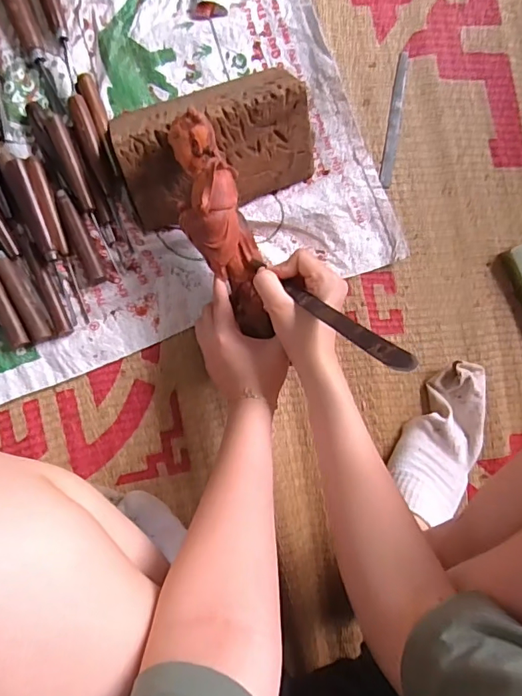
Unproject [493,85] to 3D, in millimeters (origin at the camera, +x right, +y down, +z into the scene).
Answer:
(285, -322, 593)

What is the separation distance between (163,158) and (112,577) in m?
0.40

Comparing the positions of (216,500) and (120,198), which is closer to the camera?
(216,500)

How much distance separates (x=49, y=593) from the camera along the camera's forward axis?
24.0 centimetres

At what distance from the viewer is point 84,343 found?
1.772ft

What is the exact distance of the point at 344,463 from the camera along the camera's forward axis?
0.39m

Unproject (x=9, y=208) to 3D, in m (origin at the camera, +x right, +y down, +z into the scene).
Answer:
(-0.278, -0.154, 0.533)

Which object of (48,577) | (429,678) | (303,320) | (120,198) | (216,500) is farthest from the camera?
(120,198)

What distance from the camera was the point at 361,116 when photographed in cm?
57.9

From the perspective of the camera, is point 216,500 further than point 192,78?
No

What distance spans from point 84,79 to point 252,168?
8.38 inches

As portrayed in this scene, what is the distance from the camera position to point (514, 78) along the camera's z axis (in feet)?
1.96

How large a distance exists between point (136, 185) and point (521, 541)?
0.47 m

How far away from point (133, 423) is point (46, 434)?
9.5 centimetres

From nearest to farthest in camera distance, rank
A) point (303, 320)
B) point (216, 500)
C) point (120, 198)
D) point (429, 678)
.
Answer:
point (429, 678) → point (216, 500) → point (303, 320) → point (120, 198)

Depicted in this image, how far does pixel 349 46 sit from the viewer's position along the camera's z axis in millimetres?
575

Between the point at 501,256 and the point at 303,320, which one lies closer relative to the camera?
the point at 303,320

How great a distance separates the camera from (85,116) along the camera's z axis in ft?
1.71

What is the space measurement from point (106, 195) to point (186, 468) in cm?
31.9

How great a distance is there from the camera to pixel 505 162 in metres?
0.60

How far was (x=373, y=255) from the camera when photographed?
22.50 inches

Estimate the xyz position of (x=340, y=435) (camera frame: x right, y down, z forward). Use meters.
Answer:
(0.066, 0.072, 0.398)

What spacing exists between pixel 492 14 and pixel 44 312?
64.0cm
